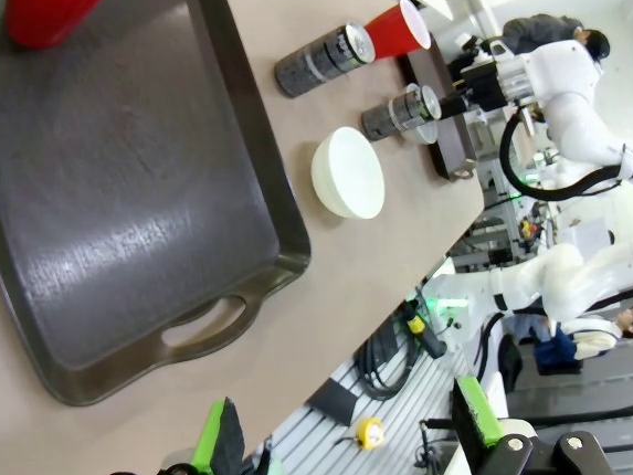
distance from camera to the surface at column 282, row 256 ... 41.0 centimeters
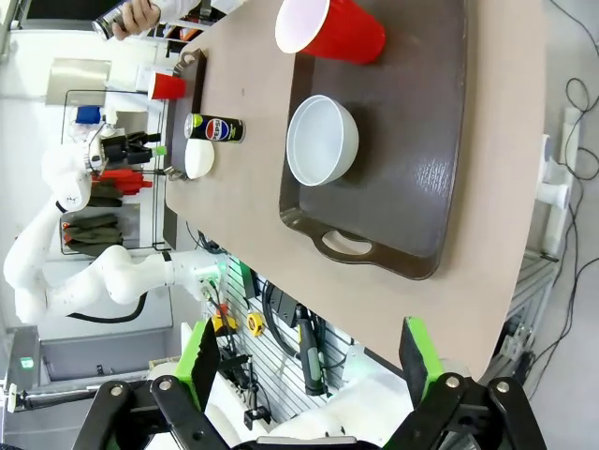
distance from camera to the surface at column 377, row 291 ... 41.1 centimeters
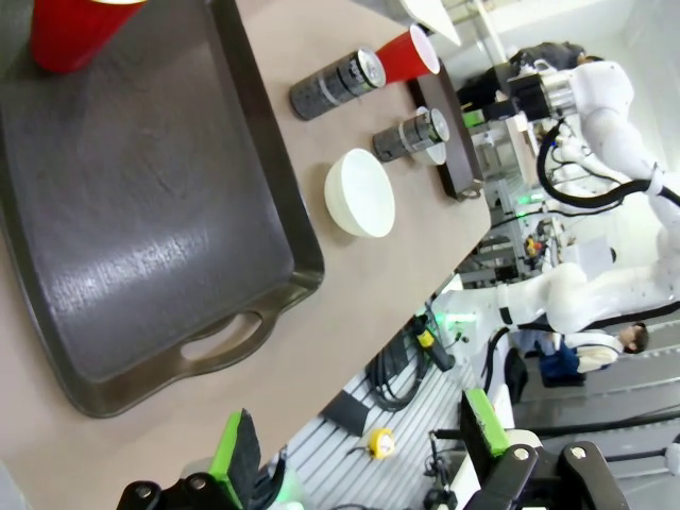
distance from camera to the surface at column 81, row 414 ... 21.3 centimeters
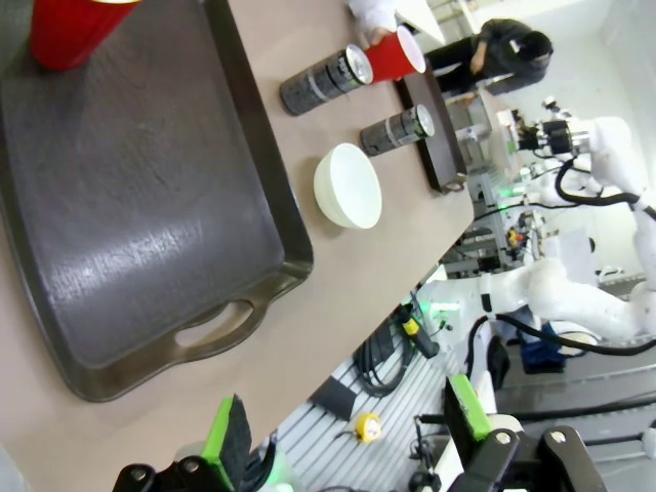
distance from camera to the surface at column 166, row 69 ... 31.6 centimeters
